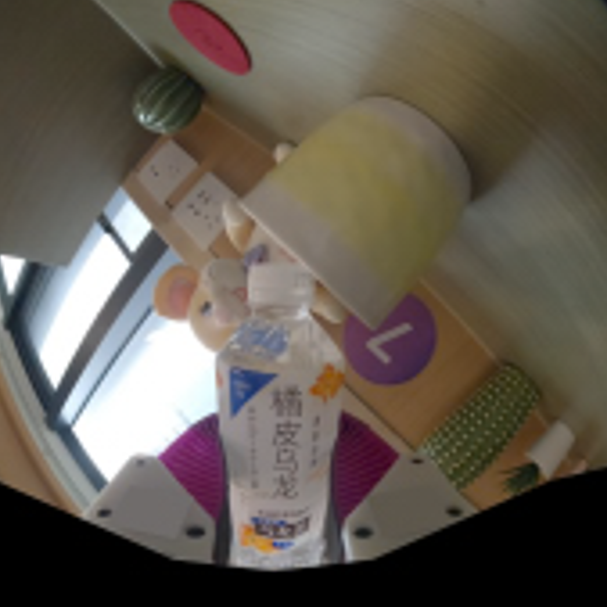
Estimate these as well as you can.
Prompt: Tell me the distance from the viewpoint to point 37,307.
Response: About 1318 millimetres.

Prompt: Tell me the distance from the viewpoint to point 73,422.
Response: About 1272 millimetres.

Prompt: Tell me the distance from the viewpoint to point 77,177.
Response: About 372 millimetres.

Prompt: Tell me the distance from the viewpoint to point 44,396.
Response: About 1240 millimetres.

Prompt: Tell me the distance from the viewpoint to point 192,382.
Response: About 1121 millimetres.

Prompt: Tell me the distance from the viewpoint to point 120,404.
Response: About 1207 millimetres.

